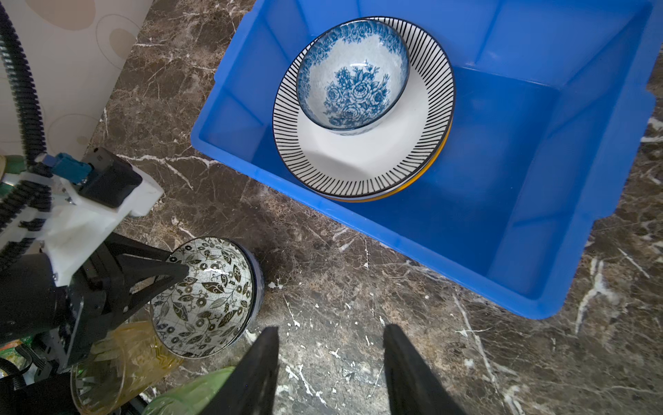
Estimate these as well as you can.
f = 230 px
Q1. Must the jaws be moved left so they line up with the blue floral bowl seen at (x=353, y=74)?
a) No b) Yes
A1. a) No

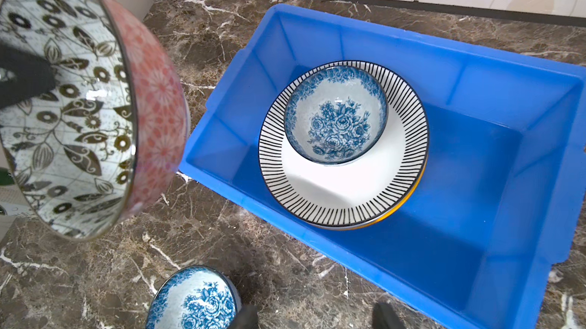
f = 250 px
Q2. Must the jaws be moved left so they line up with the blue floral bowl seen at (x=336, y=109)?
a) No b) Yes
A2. a) No

